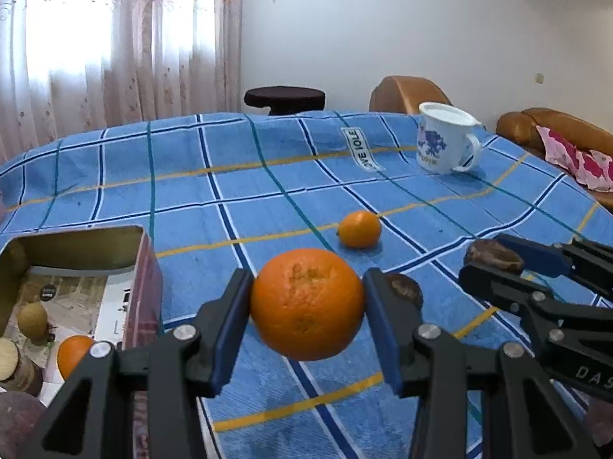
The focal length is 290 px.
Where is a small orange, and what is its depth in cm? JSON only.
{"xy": [359, 229], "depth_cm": 25.6}
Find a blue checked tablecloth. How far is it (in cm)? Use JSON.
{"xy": [229, 190], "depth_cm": 34.3}
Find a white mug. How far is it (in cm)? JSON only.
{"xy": [446, 144], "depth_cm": 41.1}
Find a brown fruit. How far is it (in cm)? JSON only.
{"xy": [496, 255], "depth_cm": 13.6}
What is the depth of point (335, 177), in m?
0.396
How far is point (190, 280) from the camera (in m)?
0.213
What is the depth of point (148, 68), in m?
1.246
